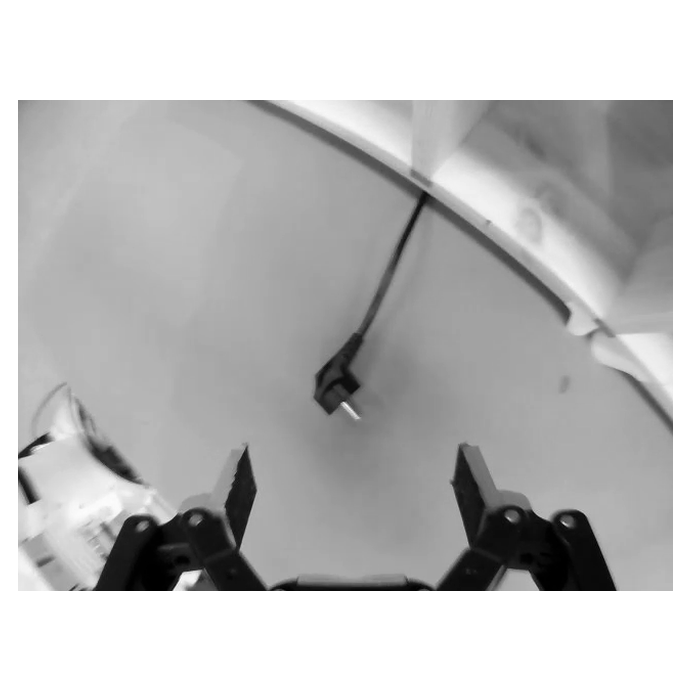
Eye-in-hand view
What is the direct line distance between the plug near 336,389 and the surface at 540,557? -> 225 mm
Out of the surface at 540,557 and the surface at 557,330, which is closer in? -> the surface at 540,557
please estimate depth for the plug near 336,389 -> 296 mm
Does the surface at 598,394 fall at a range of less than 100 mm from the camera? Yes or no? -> no
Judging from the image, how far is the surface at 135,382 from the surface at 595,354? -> 469 mm
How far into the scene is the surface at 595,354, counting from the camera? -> 293 mm
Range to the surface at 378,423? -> 324 mm
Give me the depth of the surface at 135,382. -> 357 mm
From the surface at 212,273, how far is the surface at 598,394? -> 395 mm
